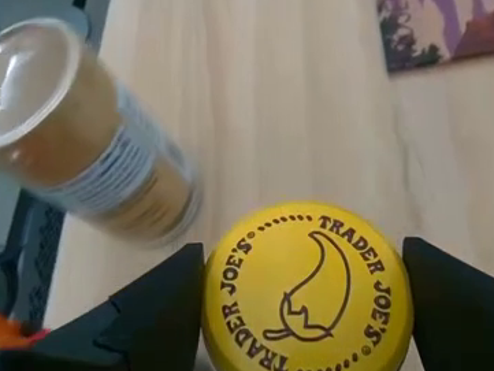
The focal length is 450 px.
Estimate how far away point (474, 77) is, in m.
0.394
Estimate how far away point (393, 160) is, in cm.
22.3
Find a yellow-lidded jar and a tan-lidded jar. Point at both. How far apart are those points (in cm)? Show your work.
Yellow-lidded jar: pixel (305, 304), depth: about 9.4 cm
Tan-lidded jar: pixel (74, 126), depth: about 15.3 cm
Difference in the image plane: about 8.8 cm
Depth difference = 15.3 - 9.4 = 5.9 cm
Straight-line distance = sqrt(difference in the image plane^2 + depth difference^2) = sqrt(8.8^2 + 5.9^2) = 10.6 cm
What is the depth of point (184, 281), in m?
0.082
